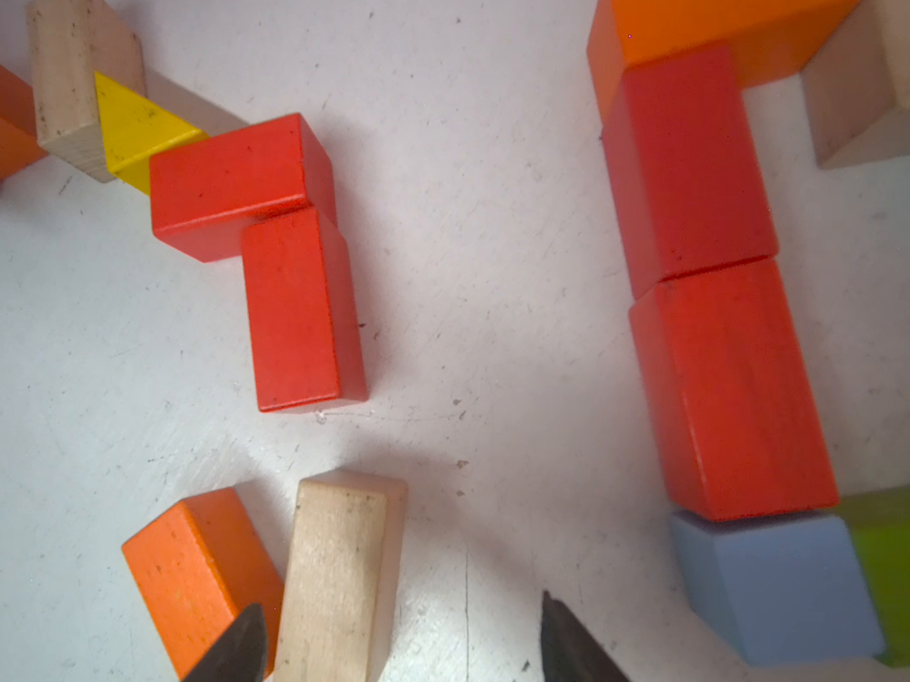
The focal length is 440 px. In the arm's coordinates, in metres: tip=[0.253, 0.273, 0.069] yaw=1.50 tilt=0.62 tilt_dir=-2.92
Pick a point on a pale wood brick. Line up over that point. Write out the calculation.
Pale wood brick: at (339, 590)
Spot straight below the gripper: (446, 557)
Error right in the picture ≈ -0.029 m
Error up in the picture ≈ -0.005 m
Picture right, in the arm's axes = (cos(yaw), sin(yaw)) = (cos(1.50), sin(1.50)) = (0.071, 0.997)
Picture up, in the arm's axes = (-sin(yaw), cos(yaw)) = (-0.997, 0.071)
Move = error right × picture right + error up × picture up = -0.029 × (0.071, 0.997) + (-0.005) × (-0.997, 0.071) = (0.003, -0.029) m
New position = tip + move = (0.253, 0.273) + (0.003, -0.029) = (0.256, 0.244) m
Length of the move = √(0.003² + (-0.029)²) = 0.029 m
Lined up before the move (within 0.02 m)? 0.029 ≥ 0.02, so no
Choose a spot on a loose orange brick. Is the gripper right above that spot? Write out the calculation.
Loose orange brick: at (200, 583)
Spot straight below the gripper: (446, 557)
Error right in the picture ≈ -0.077 m
Error up in the picture ≈ -0.006 m
Picture right, in the arm's axes = (cos(yaw), sin(yaw)) = (cos(1.50), sin(1.50)) = (0.071, 0.997)
Picture up, in the arm's axes = (-sin(yaw), cos(yaw)) = (-0.997, 0.071)
Move = error right × picture right + error up × picture up = -0.077 × (0.071, 0.997) + (-0.006) × (-0.997, 0.071) = (0.001, -0.077) m
New position = tip + move = (0.253, 0.273) + (0.001, -0.077) = (0.254, 0.196) m
Length of the move = √(0.001² + (-0.077)²) = 0.077 m
Lined up (within 0.02 m)? 0.077 ≥ 0.02, so no
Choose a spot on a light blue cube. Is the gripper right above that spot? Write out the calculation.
Light blue cube: at (776, 583)
Spot straight below the gripper: (446, 557)
Error right in the picture ≈ 0.086 m
Error up in the picture ≈ 0.006 m (measured parallel to the ground, though from here the point appears below the landing spot)
Picture right, in the arm's axes = (cos(yaw), sin(yaw)) = (cos(1.50), sin(1.50)) = (0.071, 0.997)
Picture up, in the arm's axes = (-sin(yaw), cos(yaw)) = (-0.997, 0.071)
Move = error right × picture right + error up × picture up = 0.086 × (0.071, 0.997) + 0.006 × (-0.997, 0.071) = (0.000, 0.086) m
New position = tip + move = (0.253, 0.273) + (0.000, 0.086) = (0.253, 0.359) m
Length of the move = √(0.000² + 0.086²) = 0.086 m
Lined up (within 0.02 m)? 0.086 ≥ 0.02, so no
